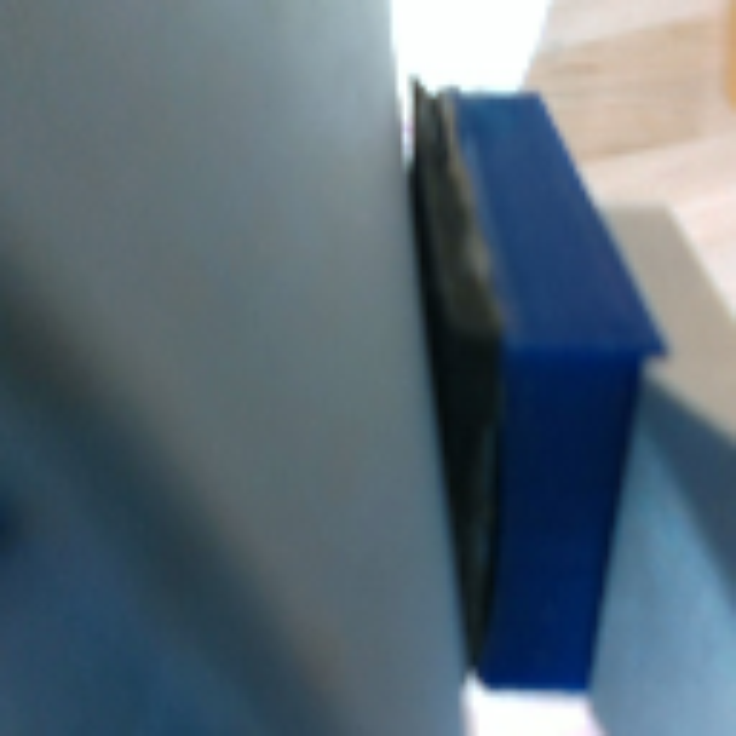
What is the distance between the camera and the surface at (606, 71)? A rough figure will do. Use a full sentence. By my estimate, the surface at (606, 71) is 226 mm from the camera.
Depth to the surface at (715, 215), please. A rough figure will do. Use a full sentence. Measured from the camera, the surface at (715, 215) is 254 mm away.
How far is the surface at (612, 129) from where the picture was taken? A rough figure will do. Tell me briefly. The surface at (612, 129) is at a depth of 236 mm.
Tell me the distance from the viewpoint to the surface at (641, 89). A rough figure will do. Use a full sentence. The range from the camera to the surface at (641, 89) is 230 mm.
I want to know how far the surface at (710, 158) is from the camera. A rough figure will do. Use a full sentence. The distance between the camera and the surface at (710, 158) comes out to 242 mm.
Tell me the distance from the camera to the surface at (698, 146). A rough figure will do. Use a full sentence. The distance from the camera to the surface at (698, 146) is 240 mm.
